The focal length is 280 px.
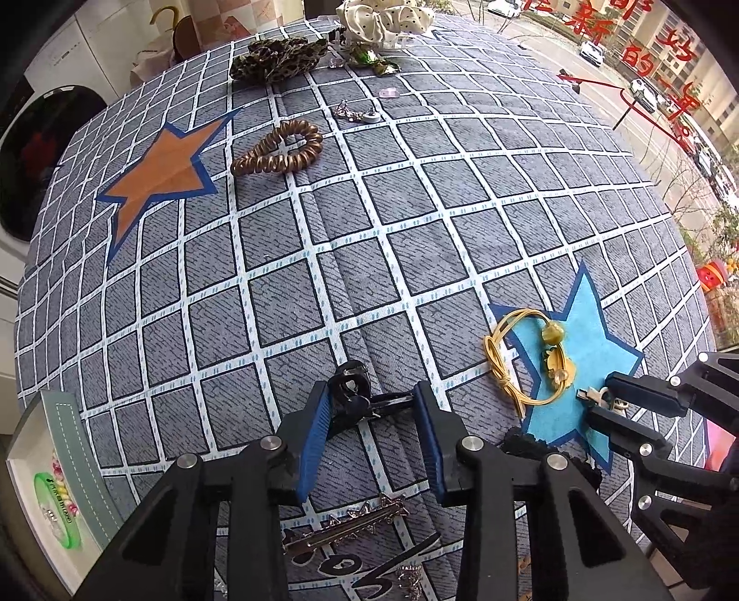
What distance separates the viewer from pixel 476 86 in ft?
0.655

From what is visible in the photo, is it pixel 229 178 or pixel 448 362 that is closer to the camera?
pixel 448 362

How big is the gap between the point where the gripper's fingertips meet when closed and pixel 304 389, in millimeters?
32

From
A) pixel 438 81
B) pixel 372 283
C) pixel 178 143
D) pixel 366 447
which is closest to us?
pixel 366 447

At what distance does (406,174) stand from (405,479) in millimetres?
172

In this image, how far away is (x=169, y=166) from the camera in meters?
0.165

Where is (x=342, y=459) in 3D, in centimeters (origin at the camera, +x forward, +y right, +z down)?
(12.2, -1.4, 6.7)

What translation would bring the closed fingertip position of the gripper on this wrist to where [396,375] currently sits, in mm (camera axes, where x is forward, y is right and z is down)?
(1, 12, -7)

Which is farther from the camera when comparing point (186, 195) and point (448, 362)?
point (186, 195)

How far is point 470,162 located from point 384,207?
0.249 ft

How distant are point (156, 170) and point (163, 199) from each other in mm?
45

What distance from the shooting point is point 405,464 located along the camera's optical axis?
12.1cm

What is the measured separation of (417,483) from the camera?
11.9 centimetres

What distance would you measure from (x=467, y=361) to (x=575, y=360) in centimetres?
7.2

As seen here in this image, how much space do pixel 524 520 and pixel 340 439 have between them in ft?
0.381

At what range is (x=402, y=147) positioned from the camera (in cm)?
16.9

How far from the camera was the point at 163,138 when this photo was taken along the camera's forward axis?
176 mm

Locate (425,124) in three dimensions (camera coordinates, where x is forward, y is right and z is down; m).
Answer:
(0.175, 0.039, -0.142)

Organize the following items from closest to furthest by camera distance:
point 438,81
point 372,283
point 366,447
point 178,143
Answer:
point 366,447
point 372,283
point 178,143
point 438,81

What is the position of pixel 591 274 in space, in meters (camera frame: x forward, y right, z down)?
(0.150, 0.149, -0.028)

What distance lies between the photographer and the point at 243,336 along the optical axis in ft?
0.439

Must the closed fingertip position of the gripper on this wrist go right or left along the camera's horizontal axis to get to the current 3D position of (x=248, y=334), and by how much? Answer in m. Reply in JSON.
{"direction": "left", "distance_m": 0.062}

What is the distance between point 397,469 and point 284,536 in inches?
2.78

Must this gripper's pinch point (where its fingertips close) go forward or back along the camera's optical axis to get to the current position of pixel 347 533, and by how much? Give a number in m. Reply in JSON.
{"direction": "back", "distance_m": 0.025}

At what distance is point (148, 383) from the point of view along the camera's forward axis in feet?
0.410

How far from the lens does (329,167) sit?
16.1 centimetres

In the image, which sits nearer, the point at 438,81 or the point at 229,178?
the point at 229,178
